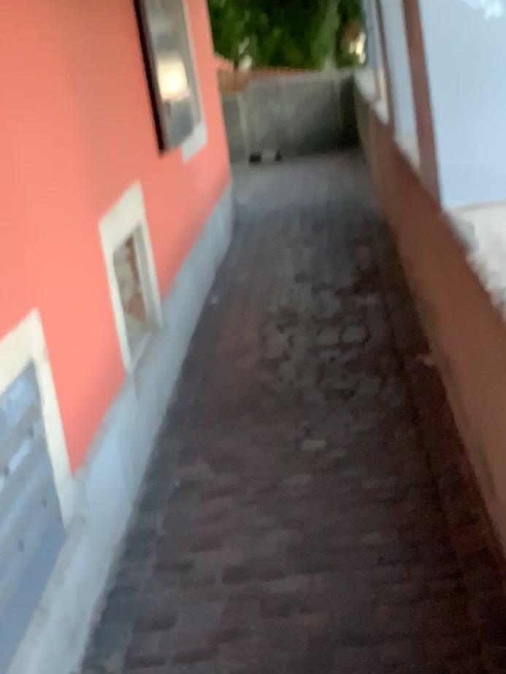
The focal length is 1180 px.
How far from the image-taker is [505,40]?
3240 mm

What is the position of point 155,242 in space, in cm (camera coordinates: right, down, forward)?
(-39, -38, 472)

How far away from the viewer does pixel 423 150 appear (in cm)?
340

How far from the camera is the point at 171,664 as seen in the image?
2.52m

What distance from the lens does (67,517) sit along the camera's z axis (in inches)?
110

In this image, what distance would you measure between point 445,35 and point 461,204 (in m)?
0.52

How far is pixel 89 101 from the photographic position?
3613mm

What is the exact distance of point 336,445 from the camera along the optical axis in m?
3.60

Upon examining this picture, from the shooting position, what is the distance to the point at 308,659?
2.47 m

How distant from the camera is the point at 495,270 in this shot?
2.84m

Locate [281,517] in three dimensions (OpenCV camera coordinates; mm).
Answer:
(77, 483, 3164)

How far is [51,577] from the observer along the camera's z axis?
2571 mm

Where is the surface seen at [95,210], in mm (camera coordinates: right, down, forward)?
(-464, -373, 3475)
